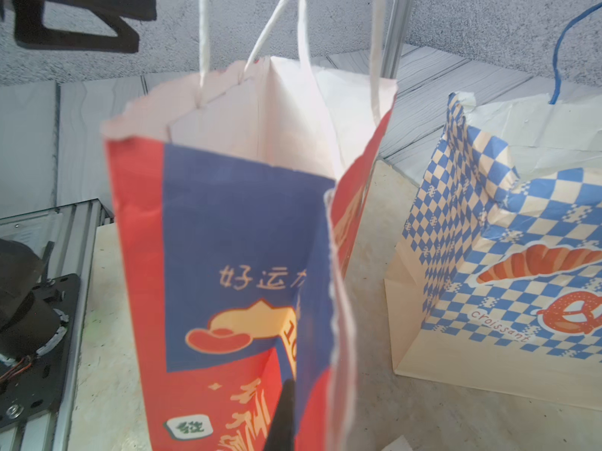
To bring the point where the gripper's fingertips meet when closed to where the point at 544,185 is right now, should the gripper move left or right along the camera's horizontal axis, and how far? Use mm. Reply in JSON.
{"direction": "right", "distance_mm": 141}

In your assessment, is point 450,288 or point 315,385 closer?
point 315,385

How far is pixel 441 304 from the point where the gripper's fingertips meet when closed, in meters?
0.17

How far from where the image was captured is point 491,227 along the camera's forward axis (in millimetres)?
166

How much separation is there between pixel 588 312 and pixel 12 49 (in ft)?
2.35

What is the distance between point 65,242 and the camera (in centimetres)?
44.6

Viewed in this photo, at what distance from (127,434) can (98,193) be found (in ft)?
1.44

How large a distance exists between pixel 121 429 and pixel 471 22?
2.569ft

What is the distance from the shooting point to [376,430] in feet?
0.87

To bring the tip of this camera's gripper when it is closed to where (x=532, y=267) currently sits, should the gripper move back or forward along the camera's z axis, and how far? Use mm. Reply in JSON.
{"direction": "forward", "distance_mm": 84}

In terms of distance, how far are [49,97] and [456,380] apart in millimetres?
697

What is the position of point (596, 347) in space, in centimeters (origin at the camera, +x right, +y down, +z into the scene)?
(24.7, 9.5, 20.7)

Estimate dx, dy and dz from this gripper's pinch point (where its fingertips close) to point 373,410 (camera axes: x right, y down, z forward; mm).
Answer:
(82, 142, 186)

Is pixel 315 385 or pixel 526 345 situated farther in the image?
pixel 526 345

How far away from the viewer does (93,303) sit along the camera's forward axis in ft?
1.21

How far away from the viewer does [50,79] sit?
403 millimetres

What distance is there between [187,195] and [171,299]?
40 millimetres

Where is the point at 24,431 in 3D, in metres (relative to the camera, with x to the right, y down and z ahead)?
(-0.299, 0.207, 0.258)

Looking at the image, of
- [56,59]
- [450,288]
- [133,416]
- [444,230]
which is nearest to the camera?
[450,288]

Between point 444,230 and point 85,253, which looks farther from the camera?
point 85,253

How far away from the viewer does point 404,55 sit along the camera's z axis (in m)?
0.62

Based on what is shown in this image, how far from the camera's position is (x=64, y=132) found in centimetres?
44.2

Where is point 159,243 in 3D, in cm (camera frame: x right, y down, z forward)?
(-4.1, 0.5, 7.3)

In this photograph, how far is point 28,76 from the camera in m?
0.39

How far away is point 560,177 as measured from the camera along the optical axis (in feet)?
0.48

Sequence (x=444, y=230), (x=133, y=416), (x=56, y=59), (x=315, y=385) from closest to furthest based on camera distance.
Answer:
1. (x=315, y=385)
2. (x=444, y=230)
3. (x=133, y=416)
4. (x=56, y=59)

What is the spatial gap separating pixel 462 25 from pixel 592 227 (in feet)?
1.68
